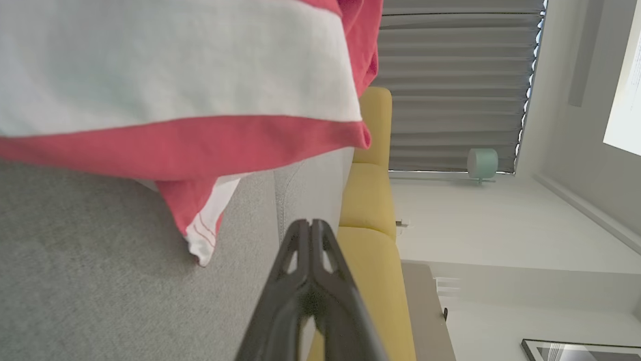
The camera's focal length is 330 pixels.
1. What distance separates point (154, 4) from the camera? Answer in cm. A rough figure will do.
~8 centimeters
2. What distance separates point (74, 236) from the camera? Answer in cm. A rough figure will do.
~12 centimeters
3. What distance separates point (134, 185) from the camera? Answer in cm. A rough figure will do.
~16 centimeters
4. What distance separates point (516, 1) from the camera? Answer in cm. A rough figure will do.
~327 centimeters
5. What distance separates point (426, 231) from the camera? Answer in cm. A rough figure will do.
~236 centimeters
